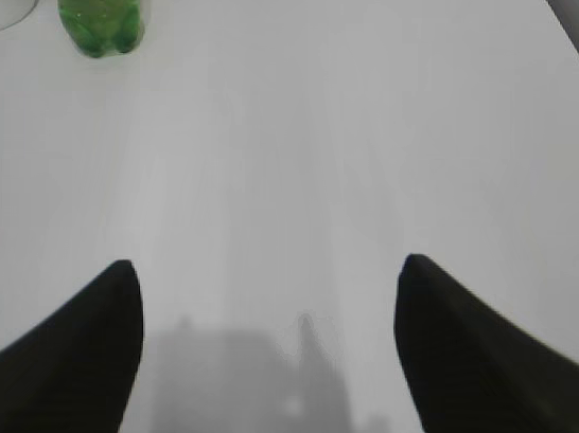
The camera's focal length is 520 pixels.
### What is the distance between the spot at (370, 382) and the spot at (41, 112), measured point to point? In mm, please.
Around 285 millimeters.

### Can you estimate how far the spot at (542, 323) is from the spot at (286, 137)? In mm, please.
I'd say 197 millimeters.

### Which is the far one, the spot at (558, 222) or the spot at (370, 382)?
That would be the spot at (558, 222).

